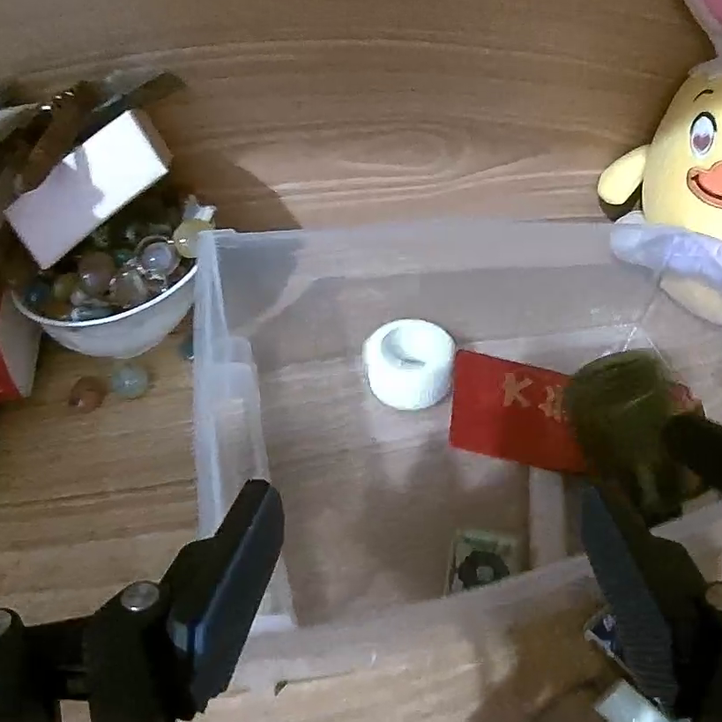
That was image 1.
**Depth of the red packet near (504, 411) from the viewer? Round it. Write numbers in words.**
Nine inches

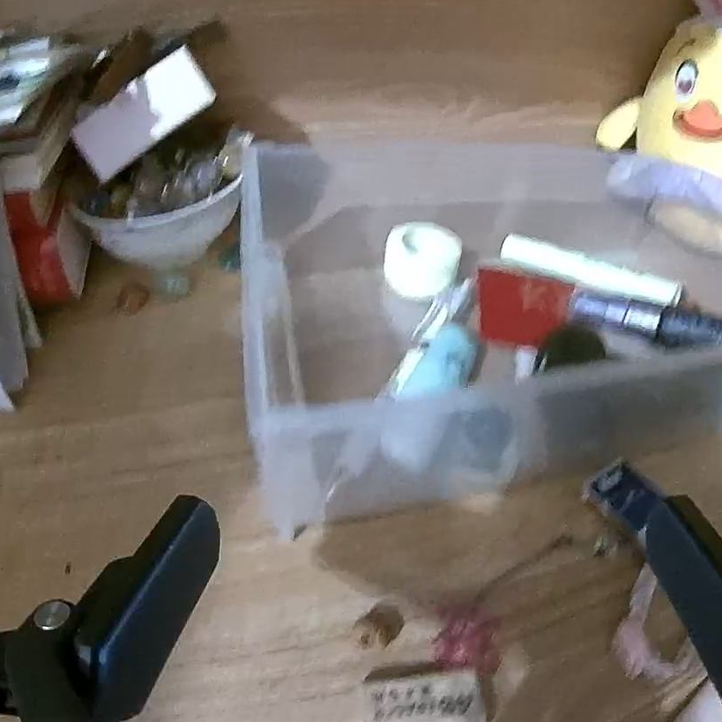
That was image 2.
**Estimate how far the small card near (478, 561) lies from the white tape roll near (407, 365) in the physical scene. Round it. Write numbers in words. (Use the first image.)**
Four inches

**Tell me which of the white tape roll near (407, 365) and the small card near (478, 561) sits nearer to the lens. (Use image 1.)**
The small card

